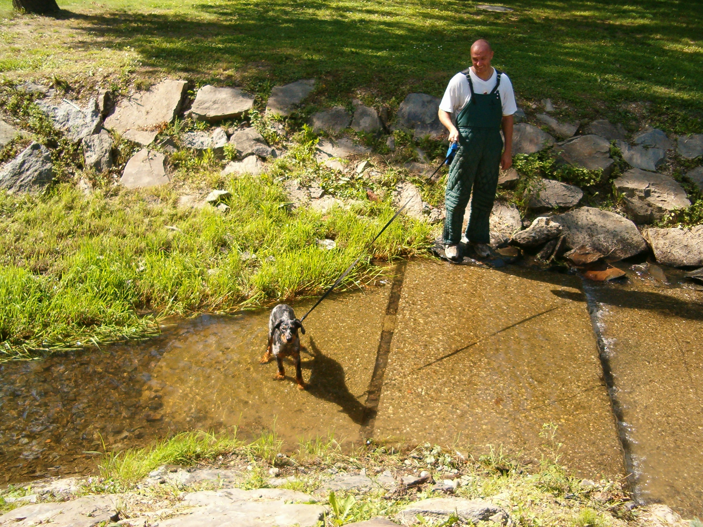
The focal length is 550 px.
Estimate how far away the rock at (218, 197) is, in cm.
664.8
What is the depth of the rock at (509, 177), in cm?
694.5
